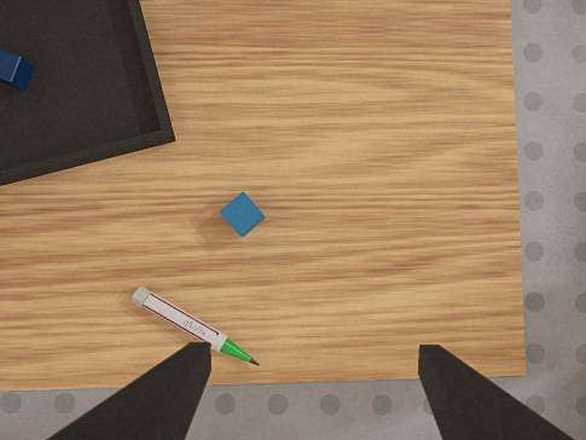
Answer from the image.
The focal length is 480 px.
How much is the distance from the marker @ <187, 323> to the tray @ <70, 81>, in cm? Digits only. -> 24.5
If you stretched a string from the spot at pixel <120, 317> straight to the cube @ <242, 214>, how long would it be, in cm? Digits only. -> 14.6
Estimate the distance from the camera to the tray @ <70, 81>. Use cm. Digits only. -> 45.5
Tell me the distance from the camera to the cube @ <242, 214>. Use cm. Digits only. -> 41.8
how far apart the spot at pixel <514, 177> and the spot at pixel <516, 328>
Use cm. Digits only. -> 14.1
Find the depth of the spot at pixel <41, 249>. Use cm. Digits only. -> 44.3
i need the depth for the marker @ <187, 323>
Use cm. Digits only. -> 42.1
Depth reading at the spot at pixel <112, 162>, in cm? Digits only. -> 45.1
